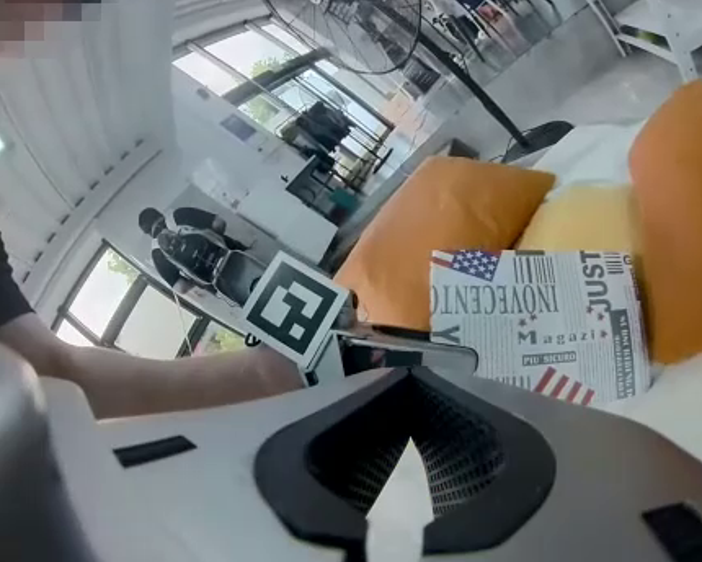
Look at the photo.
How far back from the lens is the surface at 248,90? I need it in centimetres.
~363.1 cm

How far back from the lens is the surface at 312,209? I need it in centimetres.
~282.8 cm

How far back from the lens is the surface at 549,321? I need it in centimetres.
~20.1 cm

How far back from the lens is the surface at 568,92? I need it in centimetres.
~70.1 cm

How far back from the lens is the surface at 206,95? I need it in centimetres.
~297.8 cm

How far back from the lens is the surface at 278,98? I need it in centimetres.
~387.7 cm

